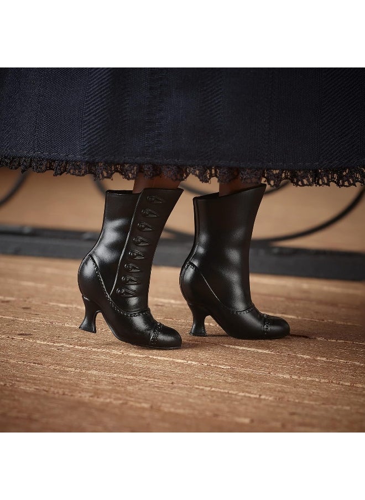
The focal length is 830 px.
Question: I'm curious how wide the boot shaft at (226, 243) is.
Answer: 1.4 cm

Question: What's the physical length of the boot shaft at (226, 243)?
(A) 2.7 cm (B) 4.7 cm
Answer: (A)

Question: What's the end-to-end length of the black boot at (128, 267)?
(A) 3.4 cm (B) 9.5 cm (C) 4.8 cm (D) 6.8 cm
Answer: (A)

